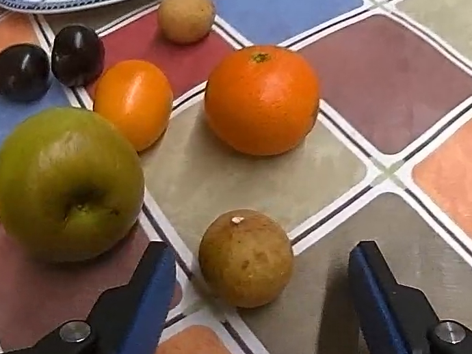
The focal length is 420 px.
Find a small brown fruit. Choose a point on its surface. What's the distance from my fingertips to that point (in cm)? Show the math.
Where the fingertips would meet: at (265, 254), depth: about 12.9 cm
Small brown fruit: at (247, 259), depth: about 10.6 cm
Ahead = object depth - fingertip depth = 10.6 - 12.9 = -2.3 cm
Right of the fingertips: about -0.5 cm
Down from the fingertips: about -0.5 cm
Distance = sqrt(ahead^2 + right^2 + down^2) = sqrt((-2.3)^2 + (-0.5)^2 + (-0.5)^2) = 2.4 cm
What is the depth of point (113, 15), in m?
0.215
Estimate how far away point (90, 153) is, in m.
0.109
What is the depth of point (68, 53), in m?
0.167
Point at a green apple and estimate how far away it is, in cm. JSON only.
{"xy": [68, 184], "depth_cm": 10.5}
